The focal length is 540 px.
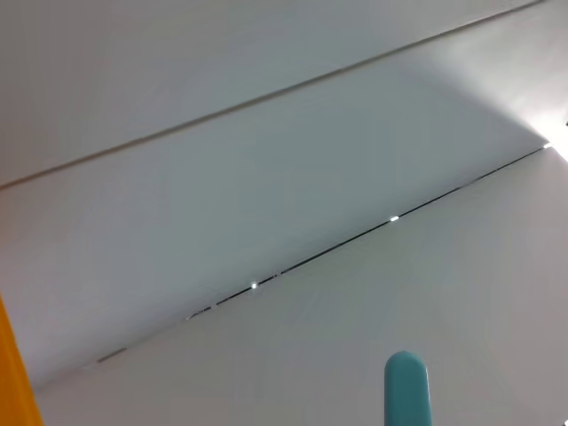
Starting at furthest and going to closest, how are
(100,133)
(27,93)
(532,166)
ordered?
(532,166) > (100,133) > (27,93)

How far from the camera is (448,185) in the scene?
0.960 meters

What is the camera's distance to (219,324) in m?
0.836

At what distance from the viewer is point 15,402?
0.421 metres

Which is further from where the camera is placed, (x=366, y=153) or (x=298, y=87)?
(x=366, y=153)

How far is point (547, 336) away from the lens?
2.818 ft

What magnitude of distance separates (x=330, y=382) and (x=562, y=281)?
0.439 meters

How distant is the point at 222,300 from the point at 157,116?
439 millimetres

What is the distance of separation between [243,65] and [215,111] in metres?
0.054

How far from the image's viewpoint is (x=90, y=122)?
0.448 metres

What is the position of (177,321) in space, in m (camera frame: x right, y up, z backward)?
(-0.153, -0.164, -0.832)

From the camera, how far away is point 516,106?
842mm

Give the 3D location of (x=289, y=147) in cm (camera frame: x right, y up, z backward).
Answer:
(1.4, 7.8, -61.9)

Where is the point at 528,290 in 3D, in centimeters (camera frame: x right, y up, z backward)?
(41.5, -12.5, -90.4)

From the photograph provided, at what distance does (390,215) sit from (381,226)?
3.1 cm

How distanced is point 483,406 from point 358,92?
50.2 centimetres

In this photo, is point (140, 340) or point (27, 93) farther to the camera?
point (140, 340)

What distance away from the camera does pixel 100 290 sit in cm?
65.6

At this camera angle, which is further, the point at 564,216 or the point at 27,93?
the point at 564,216

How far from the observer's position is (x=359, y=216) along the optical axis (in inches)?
34.43

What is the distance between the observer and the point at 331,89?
57.2 cm

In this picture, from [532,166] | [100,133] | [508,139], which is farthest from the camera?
[532,166]

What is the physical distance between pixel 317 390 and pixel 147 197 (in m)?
0.404
